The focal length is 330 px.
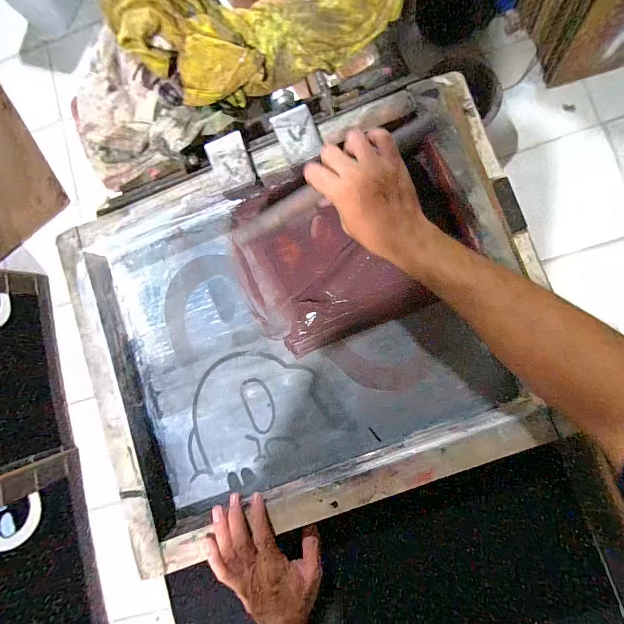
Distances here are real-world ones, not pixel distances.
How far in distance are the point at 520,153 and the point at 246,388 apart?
3.838ft

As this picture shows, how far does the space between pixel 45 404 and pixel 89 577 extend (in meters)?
0.645

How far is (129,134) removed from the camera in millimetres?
496

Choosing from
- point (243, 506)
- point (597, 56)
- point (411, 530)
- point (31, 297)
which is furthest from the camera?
point (31, 297)

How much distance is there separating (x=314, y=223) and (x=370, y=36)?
0.287 metres

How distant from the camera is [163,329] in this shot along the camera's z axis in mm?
514

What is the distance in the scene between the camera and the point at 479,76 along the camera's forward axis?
0.946 m

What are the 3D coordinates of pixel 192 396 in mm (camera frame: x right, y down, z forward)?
(-170, 119, 503)

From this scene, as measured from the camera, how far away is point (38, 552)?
1.248m

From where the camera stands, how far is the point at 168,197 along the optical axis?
476 millimetres

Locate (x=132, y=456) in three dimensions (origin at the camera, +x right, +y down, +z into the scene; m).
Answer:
(-0.237, 0.191, 0.476)

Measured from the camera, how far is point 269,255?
19.25 inches

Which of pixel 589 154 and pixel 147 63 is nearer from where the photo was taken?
pixel 147 63

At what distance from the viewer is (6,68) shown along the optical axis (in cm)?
146.1

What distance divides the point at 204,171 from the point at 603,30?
122.4 centimetres

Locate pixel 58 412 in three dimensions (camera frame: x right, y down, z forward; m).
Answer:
(-0.957, 0.374, 1.368)

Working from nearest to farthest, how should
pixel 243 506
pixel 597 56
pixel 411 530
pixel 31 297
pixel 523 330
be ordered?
pixel 523 330 < pixel 243 506 < pixel 411 530 < pixel 597 56 < pixel 31 297

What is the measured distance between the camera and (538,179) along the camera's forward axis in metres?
1.049

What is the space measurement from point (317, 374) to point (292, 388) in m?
0.041

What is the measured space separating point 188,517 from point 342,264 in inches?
16.31

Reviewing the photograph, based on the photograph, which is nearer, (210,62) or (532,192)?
(210,62)

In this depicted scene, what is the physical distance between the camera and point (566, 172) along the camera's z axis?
1016 mm

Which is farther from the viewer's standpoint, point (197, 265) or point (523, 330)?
point (197, 265)
